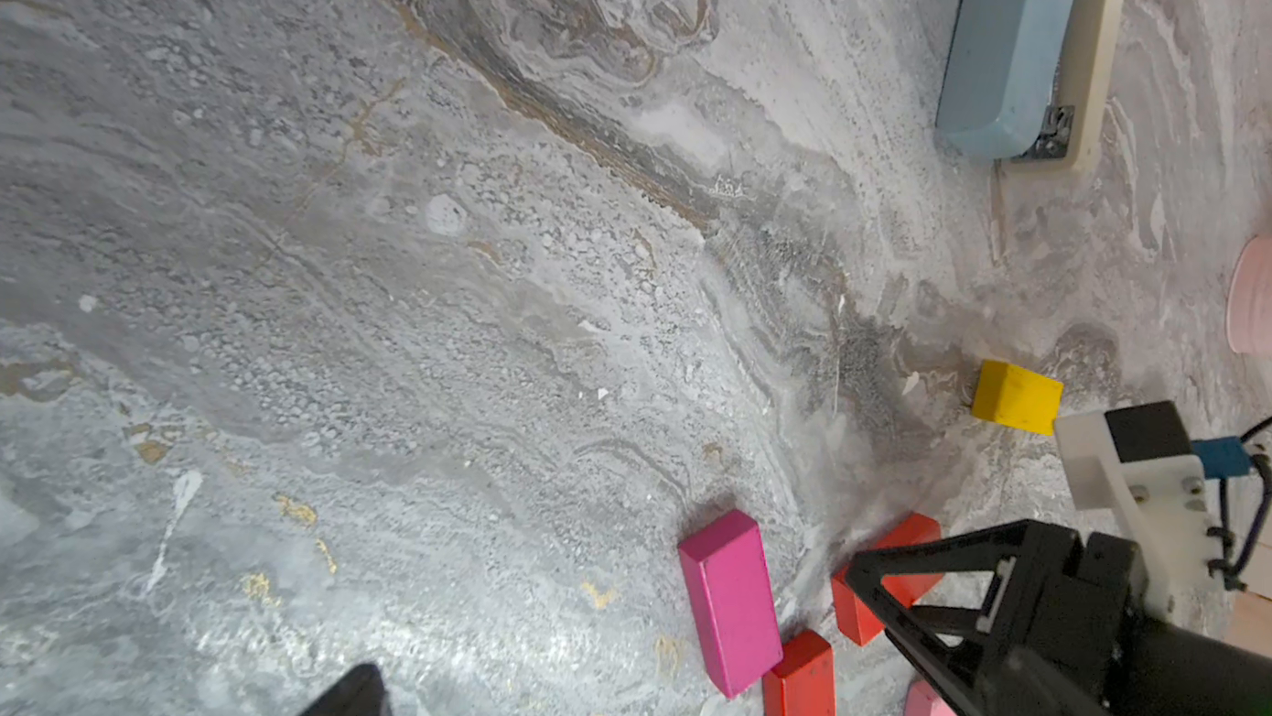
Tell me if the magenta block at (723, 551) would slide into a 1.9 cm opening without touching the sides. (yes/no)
no
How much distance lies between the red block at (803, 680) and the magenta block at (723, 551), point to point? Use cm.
7.5 cm
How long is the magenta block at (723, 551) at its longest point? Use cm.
6.2 cm
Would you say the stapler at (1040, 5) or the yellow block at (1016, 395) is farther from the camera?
the yellow block
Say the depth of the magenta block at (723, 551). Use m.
0.220 m
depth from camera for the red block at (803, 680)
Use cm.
25.1 cm
